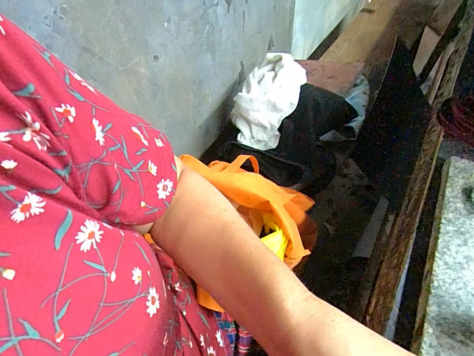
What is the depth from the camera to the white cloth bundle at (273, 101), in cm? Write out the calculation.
Opposite edges: (288, 53), (244, 145)
True span across the line of sight ≈ 25.1 cm
Apparent span = √((288 − 244)² + (145 − 53)²) = 102 px
Focal length ≈ 270 px
Distance from the camera = focal length × true span ÷ apparent span = 270 × 25.1 ÷ 102 = 66.4 cm
